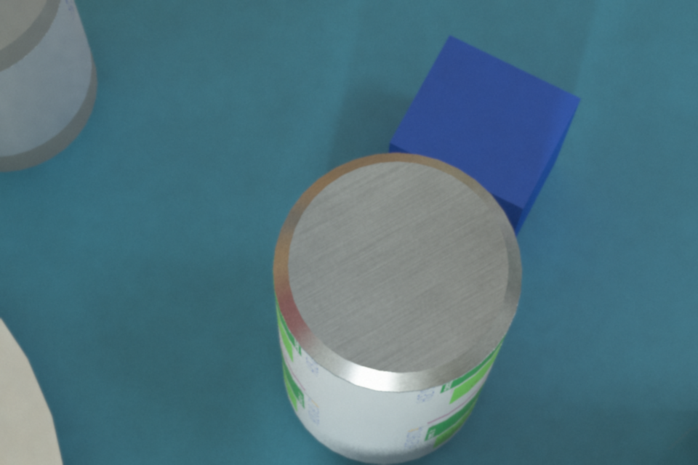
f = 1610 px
closer: the can at pixel 392,304 or the block at pixel 488,124 - the can
camera-to-surface at 371,382 distance - 41.6 cm
the surface at 270,189 z distance from camera - 55.8 cm
Euclidean distance the can at pixel 392,304 to the block at pixel 488,124 - 10.5 cm
deeper object, the surface at 500,194 vs the surface at 451,324 - the surface at 500,194
distance from camera to the surface at 520,461 - 53.0 cm
lens-to-surface at 612,11 distance - 58.0 cm
the surface at 478,368 distance from viewpoint - 42.6 cm
